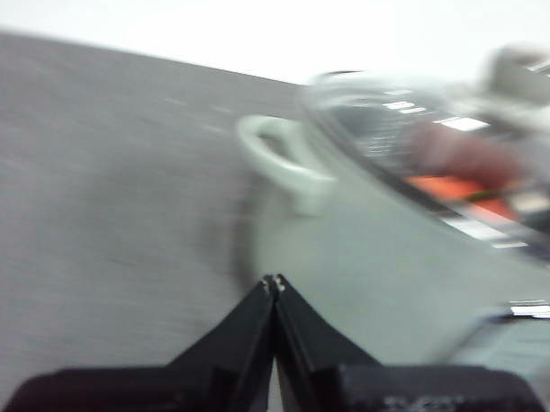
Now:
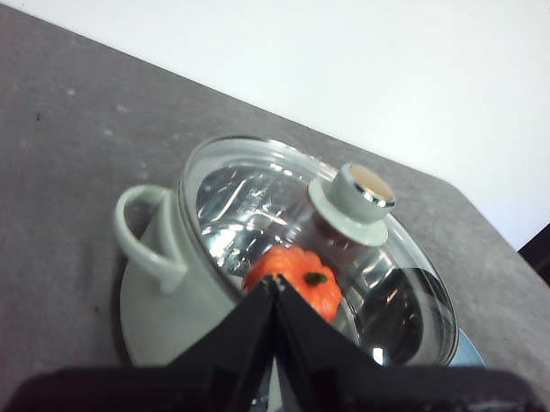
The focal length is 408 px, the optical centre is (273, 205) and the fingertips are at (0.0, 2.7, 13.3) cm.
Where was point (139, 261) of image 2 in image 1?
[272, 174]
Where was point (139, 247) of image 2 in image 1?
[271, 158]
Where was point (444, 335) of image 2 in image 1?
out of view
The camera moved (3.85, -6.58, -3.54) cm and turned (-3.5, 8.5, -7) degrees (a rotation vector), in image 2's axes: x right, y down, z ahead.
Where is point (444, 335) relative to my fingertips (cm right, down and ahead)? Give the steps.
Same point in image 1: out of view, so can't triangulate
Depth ≈ 31.2 cm
Right of the camera ≈ 13.0 cm
Down from the camera ≈ 9.8 cm
From the fingertips = (right, down, depth) - fingertips = (13.0, 9.8, 31.2) - (0.0, 2.7, 13.3) = (13.0, 7.1, 17.9) cm
Between the fingers? no
